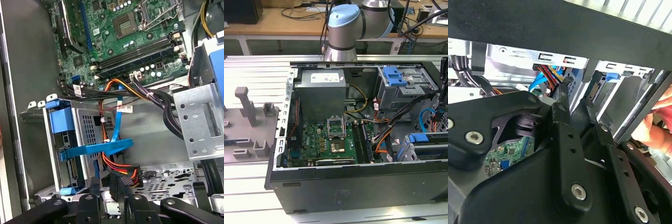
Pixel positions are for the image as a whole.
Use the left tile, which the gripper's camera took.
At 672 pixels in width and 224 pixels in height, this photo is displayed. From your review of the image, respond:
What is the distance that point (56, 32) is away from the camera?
40.0 cm

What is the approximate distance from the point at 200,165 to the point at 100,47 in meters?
0.272

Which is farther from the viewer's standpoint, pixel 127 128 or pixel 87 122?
pixel 127 128

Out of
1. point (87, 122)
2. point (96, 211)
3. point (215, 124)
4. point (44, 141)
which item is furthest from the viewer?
point (44, 141)

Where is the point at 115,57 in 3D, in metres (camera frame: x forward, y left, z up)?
(0.345, -0.007, 0.100)

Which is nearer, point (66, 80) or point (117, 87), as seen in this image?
point (117, 87)

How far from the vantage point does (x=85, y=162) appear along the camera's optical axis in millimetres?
222

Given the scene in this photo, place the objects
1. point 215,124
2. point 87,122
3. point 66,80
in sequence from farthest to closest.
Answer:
point 66,80 → point 87,122 → point 215,124

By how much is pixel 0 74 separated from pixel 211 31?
1.055ft

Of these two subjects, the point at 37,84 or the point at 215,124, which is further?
the point at 37,84

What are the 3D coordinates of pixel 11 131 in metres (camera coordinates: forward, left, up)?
(0.232, 0.131, -0.026)

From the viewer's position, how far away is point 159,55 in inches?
11.91

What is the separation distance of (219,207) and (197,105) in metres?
0.083

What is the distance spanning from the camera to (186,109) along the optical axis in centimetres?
16.6

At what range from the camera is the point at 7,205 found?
0.468 metres

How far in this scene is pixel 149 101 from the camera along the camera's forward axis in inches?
13.42

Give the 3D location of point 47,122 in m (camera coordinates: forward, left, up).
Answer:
(0.232, 0.082, -0.013)

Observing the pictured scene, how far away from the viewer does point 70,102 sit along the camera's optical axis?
231 mm

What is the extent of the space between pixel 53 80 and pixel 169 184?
10.93 inches

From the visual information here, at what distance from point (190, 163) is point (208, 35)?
197 millimetres

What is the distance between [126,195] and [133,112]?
23.8 centimetres

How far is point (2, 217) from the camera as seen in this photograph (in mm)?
473

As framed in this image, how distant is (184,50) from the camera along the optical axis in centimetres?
30.7
